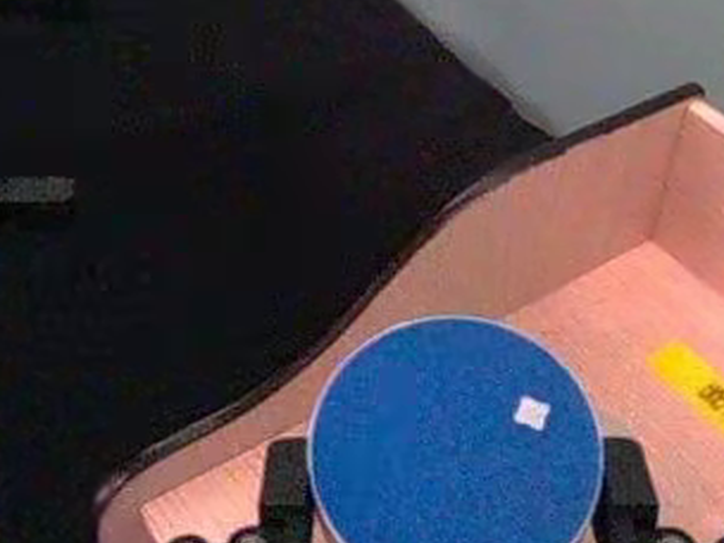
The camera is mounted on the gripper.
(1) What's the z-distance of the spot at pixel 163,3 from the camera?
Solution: Around 56 centimetres.
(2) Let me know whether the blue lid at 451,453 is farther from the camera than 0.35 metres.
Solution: Nope.
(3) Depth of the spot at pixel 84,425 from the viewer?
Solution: Around 35 centimetres.
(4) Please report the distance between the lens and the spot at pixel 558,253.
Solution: Around 27 centimetres.
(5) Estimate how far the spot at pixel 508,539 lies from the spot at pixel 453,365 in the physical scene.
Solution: Around 3 centimetres.
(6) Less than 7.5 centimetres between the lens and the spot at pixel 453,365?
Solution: Nope.
